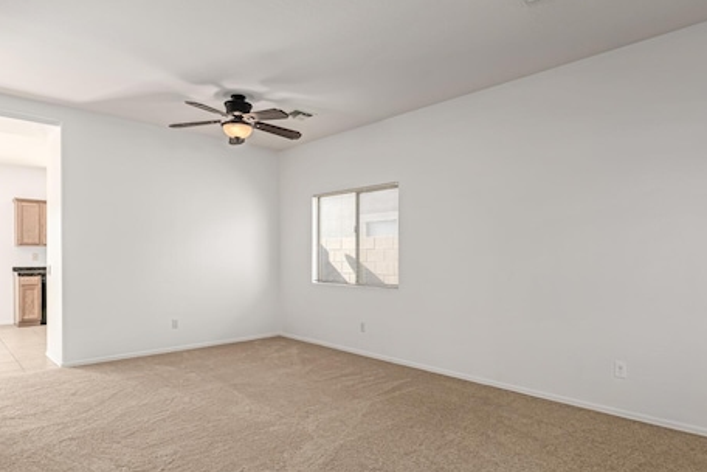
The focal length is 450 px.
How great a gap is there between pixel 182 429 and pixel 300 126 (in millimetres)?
3749

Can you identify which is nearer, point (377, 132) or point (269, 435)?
point (269, 435)

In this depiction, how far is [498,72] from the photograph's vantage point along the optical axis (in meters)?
4.09

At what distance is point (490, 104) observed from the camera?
445cm

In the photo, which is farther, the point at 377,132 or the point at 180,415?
the point at 377,132

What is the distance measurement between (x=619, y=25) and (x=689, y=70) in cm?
59

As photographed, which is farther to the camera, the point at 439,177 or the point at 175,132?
the point at 175,132

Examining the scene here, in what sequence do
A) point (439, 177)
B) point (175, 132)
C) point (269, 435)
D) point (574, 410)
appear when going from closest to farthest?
point (269, 435) → point (574, 410) → point (439, 177) → point (175, 132)

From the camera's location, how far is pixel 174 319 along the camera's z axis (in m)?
5.67

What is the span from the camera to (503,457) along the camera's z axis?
2.72m

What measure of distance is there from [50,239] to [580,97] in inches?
225

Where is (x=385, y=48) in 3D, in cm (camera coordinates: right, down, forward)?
(24, -144, 362)

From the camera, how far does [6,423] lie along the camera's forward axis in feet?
10.4

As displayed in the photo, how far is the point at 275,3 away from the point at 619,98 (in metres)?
2.69

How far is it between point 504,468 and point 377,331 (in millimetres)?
2872

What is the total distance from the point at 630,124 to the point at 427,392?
2731 millimetres

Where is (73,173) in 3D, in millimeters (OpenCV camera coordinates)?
(-3085, -683, 4968)

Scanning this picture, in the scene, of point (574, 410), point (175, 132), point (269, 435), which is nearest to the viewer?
point (269, 435)

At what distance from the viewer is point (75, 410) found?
344 centimetres

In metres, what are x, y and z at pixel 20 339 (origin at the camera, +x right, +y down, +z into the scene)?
(-4.89, 1.52, 6.45)

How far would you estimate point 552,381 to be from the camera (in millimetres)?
3875

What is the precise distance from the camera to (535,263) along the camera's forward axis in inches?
159

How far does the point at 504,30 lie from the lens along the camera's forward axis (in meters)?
3.35
